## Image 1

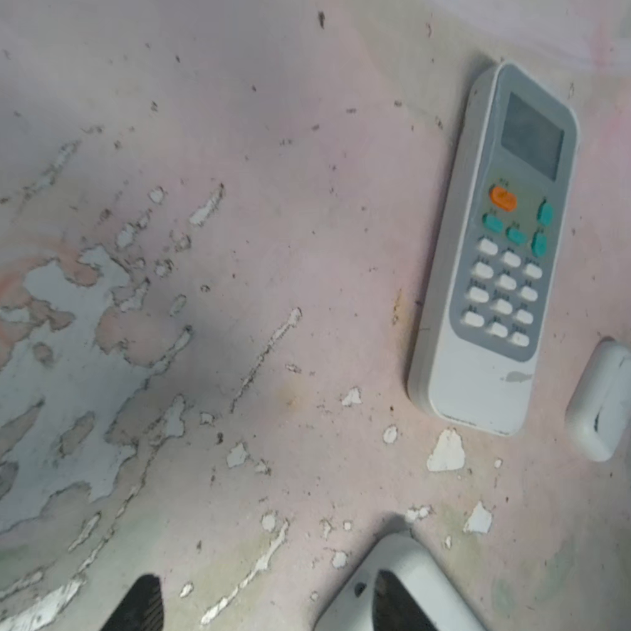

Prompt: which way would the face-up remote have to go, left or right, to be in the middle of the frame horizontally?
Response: Left

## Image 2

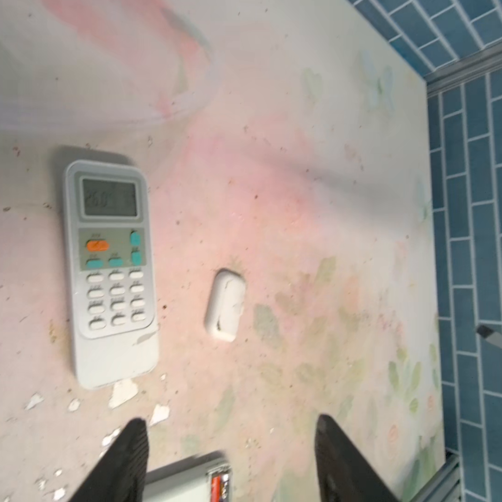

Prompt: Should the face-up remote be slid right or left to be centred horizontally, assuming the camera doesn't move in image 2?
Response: Right

